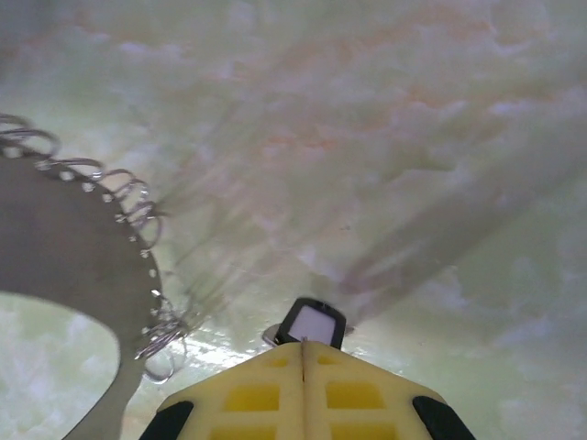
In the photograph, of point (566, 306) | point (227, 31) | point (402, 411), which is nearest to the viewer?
point (402, 411)

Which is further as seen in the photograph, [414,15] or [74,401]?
[74,401]

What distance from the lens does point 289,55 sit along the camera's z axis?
161mm

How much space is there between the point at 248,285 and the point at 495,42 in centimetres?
14.6

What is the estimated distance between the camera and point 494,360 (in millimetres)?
142

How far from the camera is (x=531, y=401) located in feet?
0.46

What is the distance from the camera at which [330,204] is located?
0.16 m

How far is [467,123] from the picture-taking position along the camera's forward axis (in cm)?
14.5

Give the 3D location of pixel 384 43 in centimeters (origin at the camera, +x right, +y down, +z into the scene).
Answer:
(3.8, -7.6, 15.2)

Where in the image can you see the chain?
(147, 240)

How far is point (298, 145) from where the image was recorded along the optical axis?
0.16 metres

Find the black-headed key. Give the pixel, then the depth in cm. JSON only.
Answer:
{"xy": [312, 324], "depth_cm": 13.5}

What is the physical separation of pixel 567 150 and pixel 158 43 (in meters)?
0.19

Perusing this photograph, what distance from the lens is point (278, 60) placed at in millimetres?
163

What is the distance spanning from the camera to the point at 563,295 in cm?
13.7

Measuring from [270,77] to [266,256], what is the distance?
0.08 metres

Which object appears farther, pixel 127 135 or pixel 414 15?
pixel 127 135

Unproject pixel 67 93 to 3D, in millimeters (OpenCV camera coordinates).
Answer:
(-122, -68, 188)

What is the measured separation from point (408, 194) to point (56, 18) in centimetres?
20.5
